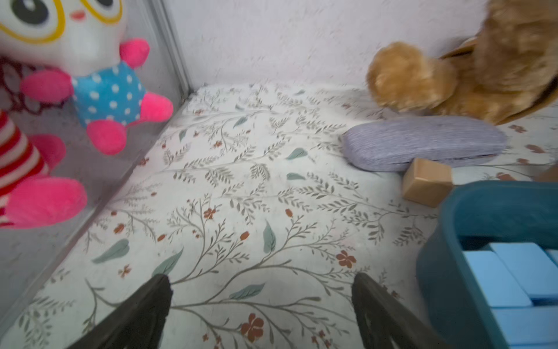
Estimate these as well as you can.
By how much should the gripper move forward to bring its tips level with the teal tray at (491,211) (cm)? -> Approximately 4.4 cm.
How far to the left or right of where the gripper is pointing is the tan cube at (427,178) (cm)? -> 14.7 cm right.
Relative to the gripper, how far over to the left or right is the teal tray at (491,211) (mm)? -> 153 mm right.
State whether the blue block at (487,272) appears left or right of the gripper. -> Right.
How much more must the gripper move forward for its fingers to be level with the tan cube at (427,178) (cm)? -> Approximately 9.2 cm.
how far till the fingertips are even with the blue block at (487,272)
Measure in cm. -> Approximately 1.5 cm.
